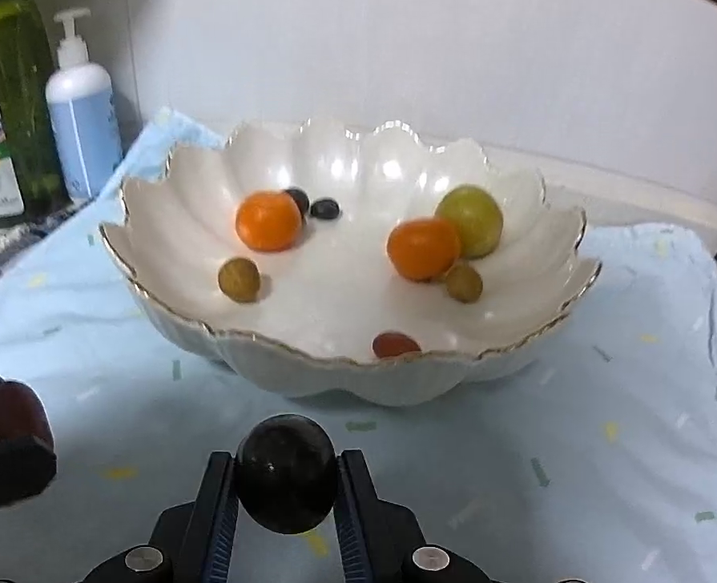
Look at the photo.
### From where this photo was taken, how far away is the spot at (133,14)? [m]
The spot at (133,14) sits about 0.358 m away.

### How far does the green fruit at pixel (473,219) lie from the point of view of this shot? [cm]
Somewhere near 31.9 cm.

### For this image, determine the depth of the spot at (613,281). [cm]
About 34.2 cm from the camera.

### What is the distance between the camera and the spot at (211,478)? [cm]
Estimated at 10.2 cm.

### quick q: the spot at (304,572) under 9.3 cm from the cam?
no

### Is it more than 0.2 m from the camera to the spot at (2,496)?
no

